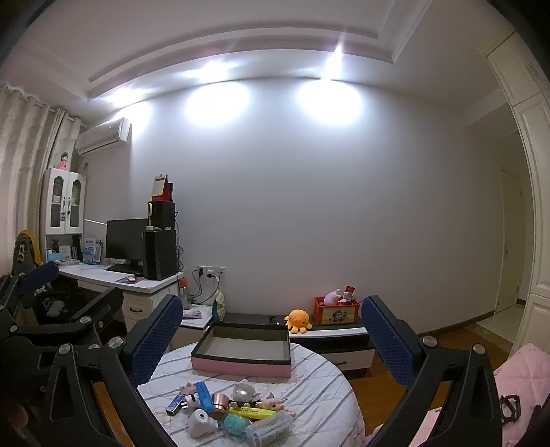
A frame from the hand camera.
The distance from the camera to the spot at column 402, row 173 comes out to 5.4 ft.
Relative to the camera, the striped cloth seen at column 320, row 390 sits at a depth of 1.3 ft.
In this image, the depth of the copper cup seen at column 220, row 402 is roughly 1.0 ft.
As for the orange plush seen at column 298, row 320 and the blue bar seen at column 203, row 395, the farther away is the orange plush.
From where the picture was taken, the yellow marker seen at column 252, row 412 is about 1.0 ft away.
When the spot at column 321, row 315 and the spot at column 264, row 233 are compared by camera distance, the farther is the spot at column 264, row 233.
